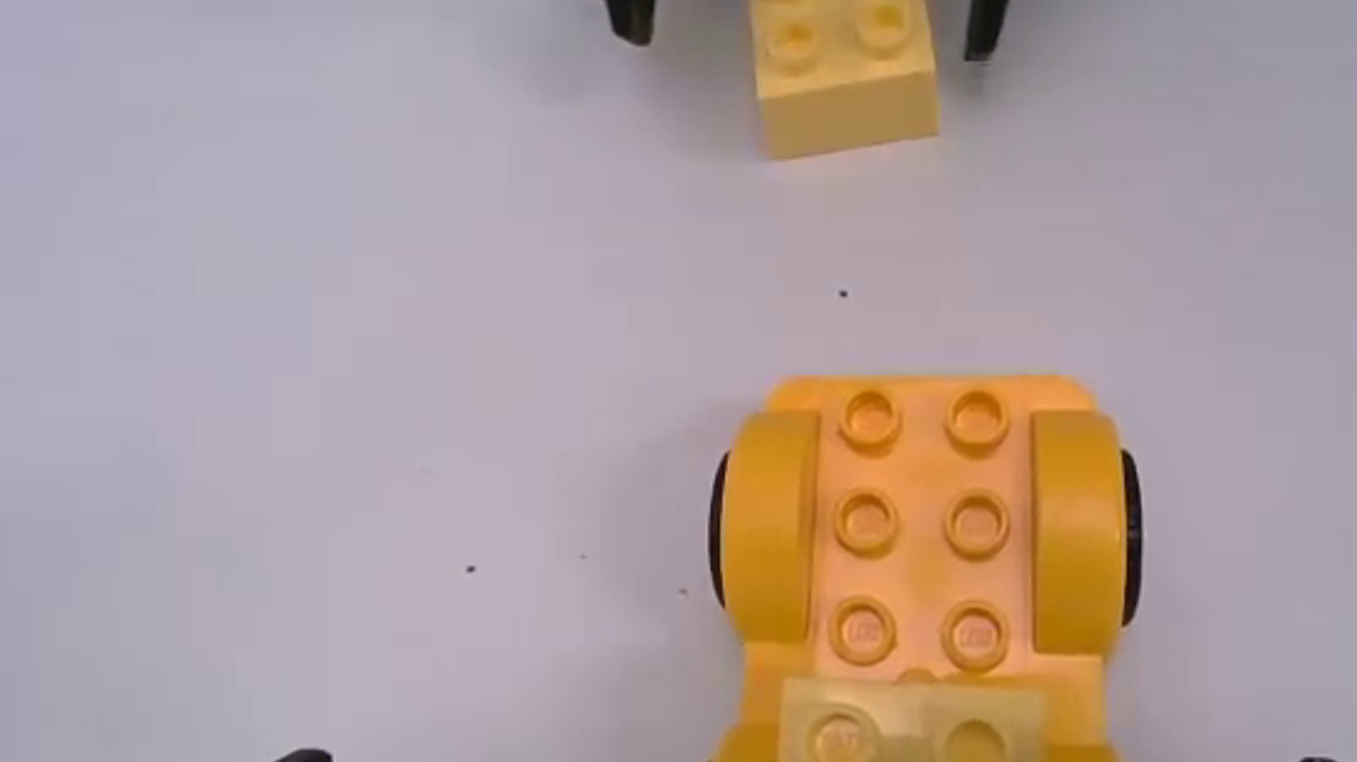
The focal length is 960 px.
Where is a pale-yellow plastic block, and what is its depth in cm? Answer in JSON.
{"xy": [841, 23], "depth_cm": 17.8}
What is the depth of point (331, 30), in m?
0.220
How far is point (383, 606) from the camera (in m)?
0.175
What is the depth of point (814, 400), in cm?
15.0
